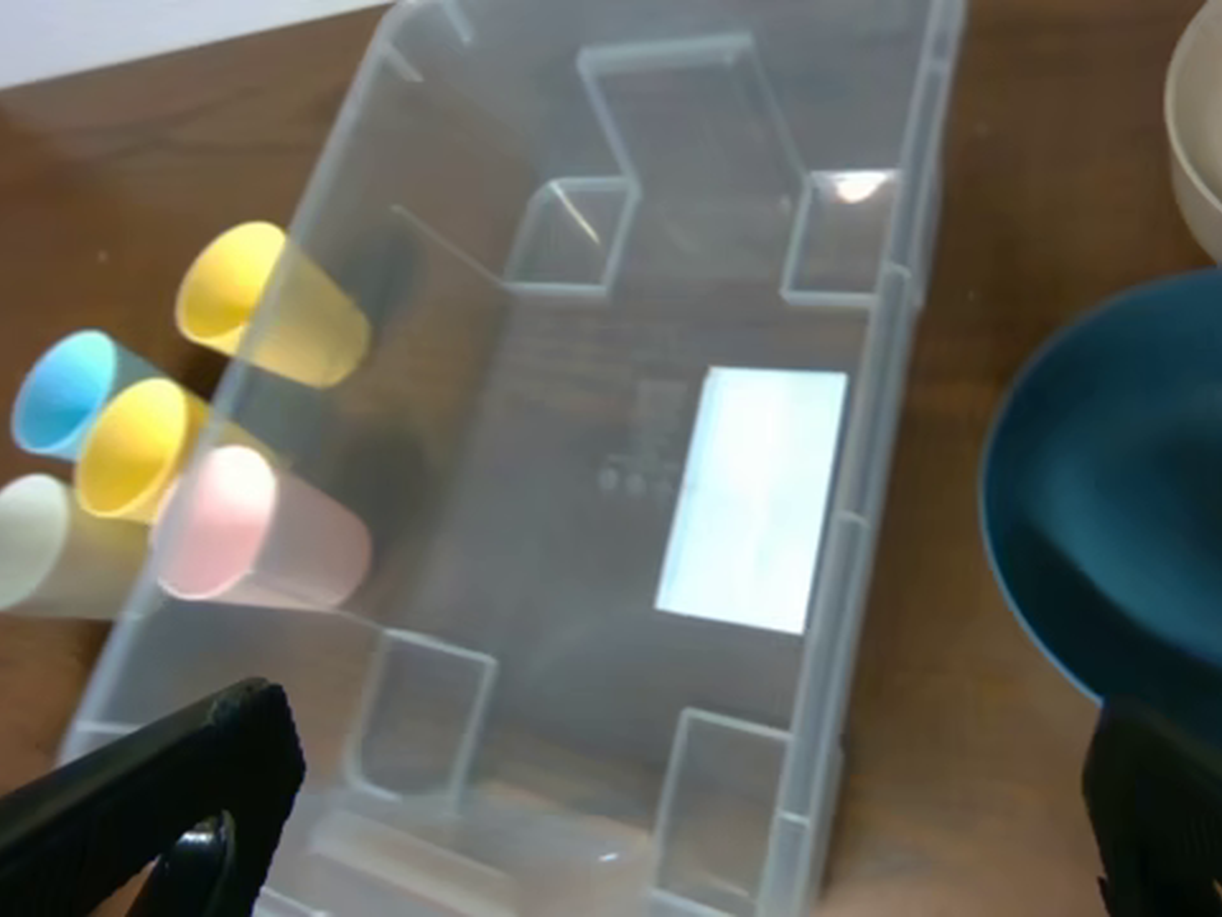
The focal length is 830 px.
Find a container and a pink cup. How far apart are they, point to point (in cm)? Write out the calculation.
Container: pixel (617, 220), depth ≈ 46.2 cm
Pink cup: pixel (266, 546), depth ≈ 37.4 cm
Gap across the image ≈ 23.1 cm
Depth gap = 46.2 − 37.4 = 8.8 cm
Distance = √(gap across the image² + depth gap²) = √(23.1² + 8.8²) = 24.7 cm
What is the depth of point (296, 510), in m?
0.384
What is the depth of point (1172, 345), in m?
0.306
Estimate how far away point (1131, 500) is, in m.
0.325
